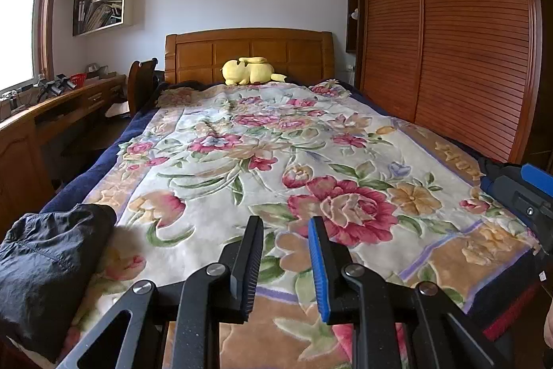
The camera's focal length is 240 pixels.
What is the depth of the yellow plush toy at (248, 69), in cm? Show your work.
Real size: about 36.7 cm
Opposite edges: (222, 72), (273, 68)
Size in the image = sqrt((273 - 222)^2 + (72 - 68)^2) = 51 px
Distance = focal length * real size / size in the image = 240 * 36.7 / 51 = 172.7 cm
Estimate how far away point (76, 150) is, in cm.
101.7
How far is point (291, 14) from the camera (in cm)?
181.5
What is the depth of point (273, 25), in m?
1.837
